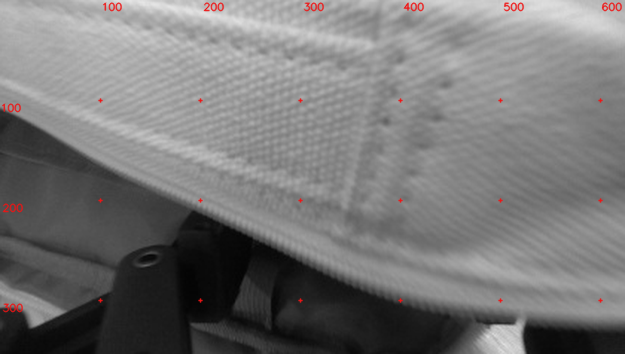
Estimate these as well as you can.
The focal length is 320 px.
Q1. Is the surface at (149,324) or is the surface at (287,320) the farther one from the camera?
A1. surface at (287,320)

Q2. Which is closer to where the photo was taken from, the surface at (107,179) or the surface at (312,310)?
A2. surface at (312,310)

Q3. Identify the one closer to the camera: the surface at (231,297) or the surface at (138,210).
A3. surface at (231,297)

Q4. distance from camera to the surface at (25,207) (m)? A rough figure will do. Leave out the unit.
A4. 0.13

